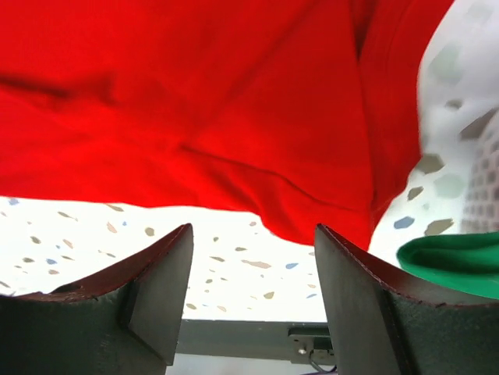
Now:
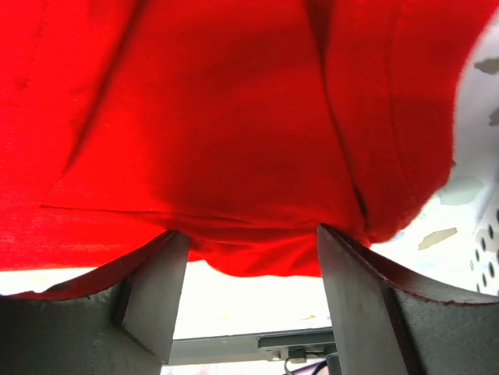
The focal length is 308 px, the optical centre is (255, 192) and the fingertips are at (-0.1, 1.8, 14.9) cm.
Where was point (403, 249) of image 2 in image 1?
[411, 235]
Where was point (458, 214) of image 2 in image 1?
[450, 207]
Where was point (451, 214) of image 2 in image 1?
[446, 207]
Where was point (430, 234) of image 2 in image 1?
[432, 223]
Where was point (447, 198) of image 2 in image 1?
[440, 192]
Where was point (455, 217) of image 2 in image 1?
[449, 210]
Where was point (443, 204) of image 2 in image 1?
[438, 197]
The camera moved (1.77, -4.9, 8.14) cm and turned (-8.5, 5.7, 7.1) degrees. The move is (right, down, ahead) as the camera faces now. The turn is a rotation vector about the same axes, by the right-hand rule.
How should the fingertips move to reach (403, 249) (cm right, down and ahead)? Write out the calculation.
In image 1: (411, 235)
Lens distortion: small
Corrected for the turn = (411, 235) rotated by (8.5, -5.7, -7.1) degrees = (375, 171)
Disparity in y = 171 - 249 = -78 px
Pixels from centre = 171 - 192 = -21 px
Depth = (focal length * move down - pixels from centre * move ahead) / disparity = (308 * (-4.9) - (-21) * 8.14) / (-78) = (-1509.2 - (-170.94)) / (-78) = -1338.26 / (-78) = 17.2 cm
Right of the camera = (x - centre x) * depth / focal length = (403 - 255) * 17.2 / 308 = 8.3 cm
Down from the camera = (y - centre y) * depth / focal length = (249 - 192) * 17.2 / 308 = 3.2 cm
From the fingertips = (right, down, depth) - fingertips = (8.3, 3.2, 17.2) - (-0.1, 1.8, 14.9) = (8.4, 1.4, 2.3) cm
If I closed now, would that point be between the fingertips? no
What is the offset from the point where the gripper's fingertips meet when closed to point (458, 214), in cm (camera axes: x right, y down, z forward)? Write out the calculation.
In image 1: (450, 207)
Lens distortion: small
Corrected for the turn = (450, 207) rotated by (8.5, -5.7, -7.1) degrees = (409, 140)
Disparity in y = 140 - 214 = -74 px
Pixels from centre = 140 - 192 = -52 px
Depth = (focal length * move down - pixels from centre * move ahead) / disparity = (308 * (-4.9) - (-52) * 8.14) / (-74) = (-1509.2 - (-423.28)) / (-74) = -1085.92 / (-74) = 14.7 cm
Right of the camera = (x - centre x) * depth / focal length = (458 - 255) * 14.7 / 308 = 9.7 cm
Down from the camera = (y - centre y) * depth / focal length = (214 - 192) * 14.7 / 308 = 1.0 cm
From the fingertips = (right, down, depth) - fingertips = (9.7, 1.0, 14.7) - (-0.1, 1.8, 14.9) = (9.8, -0.8, -0.2) cm
If I closed now, would that point be between the fingertips? no
